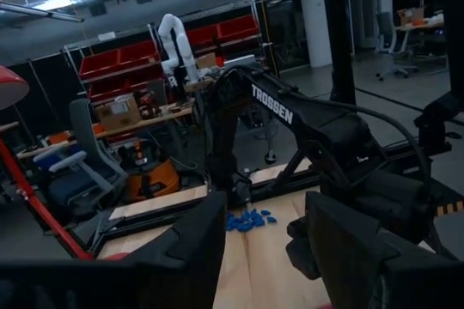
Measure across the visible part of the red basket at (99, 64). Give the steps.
Physical span ≈ 60.4 cm
Opposite edges: (80, 69), (120, 59)
Span in pixels = √((120 − 80)² + (69 − 59)²) = 41 px
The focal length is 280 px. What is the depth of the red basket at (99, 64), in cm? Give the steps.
Distance = focal length × physical span / span in pixels = 280 × 60.4 / 41 = 412.5 cm
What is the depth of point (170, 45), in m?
2.444
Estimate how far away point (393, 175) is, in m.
0.314
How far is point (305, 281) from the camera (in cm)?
49.9
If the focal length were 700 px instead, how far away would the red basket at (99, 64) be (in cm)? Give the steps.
Distance = focal length × physical span / span in pixels = 700 × 60.4 / 41 = 1031.2 cm
